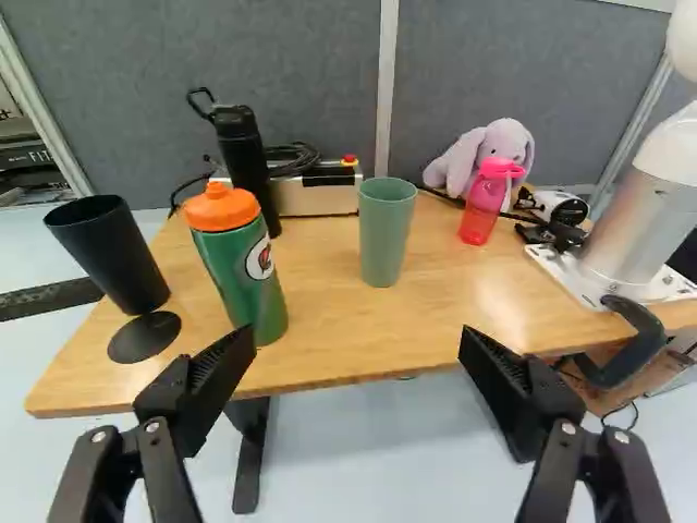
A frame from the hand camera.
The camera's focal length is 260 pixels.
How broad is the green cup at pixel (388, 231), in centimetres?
roughly 7.7 cm
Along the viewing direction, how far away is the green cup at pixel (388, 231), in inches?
roughly 15.3 in
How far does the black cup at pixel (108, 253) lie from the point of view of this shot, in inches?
roughly 13.2 in
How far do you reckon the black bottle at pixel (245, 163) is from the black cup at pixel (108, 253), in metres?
roughly 0.258 m
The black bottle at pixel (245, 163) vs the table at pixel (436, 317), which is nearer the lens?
the table
